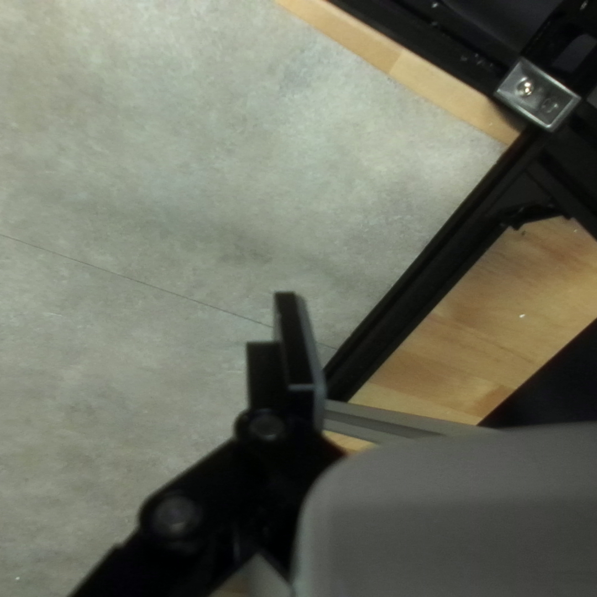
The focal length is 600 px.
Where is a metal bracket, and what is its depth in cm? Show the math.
Pixel: (537, 94)
Edges: (507, 75), (566, 117)
Size in pixels = sqrt((566 - 507)**2 + (117 - 75)**2) = 72 px
Real size ~ 3.5 cm
Distance = focal length * real size / size in pixels = 600 * 3.5 / 72 = 29.2 cm
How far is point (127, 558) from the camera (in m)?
0.09
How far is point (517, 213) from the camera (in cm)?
31.3
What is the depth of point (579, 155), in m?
0.28
